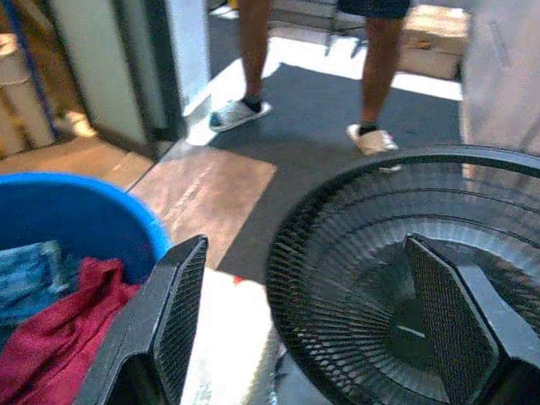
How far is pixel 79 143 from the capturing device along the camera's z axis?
125.4 cm

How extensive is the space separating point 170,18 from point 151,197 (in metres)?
0.52

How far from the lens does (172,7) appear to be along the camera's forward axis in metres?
1.01

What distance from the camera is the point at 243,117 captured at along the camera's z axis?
1.33 metres

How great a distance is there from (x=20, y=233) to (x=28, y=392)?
0.16 metres

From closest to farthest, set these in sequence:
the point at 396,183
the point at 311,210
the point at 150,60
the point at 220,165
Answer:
1. the point at 396,183
2. the point at 311,210
3. the point at 150,60
4. the point at 220,165

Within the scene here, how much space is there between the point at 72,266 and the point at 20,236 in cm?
6.4

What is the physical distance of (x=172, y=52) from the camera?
3.457 feet

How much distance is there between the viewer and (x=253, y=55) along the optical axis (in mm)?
1189

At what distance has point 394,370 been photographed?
365 millimetres

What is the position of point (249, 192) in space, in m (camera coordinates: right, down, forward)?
(-0.064, -0.029, 1.104)

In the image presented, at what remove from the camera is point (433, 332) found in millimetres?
96

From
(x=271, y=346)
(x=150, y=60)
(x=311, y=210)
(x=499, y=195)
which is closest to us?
(x=499, y=195)

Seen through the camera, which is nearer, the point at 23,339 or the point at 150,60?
the point at 23,339

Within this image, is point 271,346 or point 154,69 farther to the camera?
point 154,69

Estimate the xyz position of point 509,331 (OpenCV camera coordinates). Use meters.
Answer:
(0.046, 0.025, 0.069)

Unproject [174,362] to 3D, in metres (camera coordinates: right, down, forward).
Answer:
(-0.022, 0.036, 0.081)

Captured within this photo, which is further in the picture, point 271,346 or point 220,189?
point 220,189

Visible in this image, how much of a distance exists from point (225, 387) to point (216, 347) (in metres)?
0.06

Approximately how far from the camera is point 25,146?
1.24m

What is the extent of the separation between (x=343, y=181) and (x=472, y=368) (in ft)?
0.74

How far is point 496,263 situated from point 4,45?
138.2cm

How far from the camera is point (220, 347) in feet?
1.83
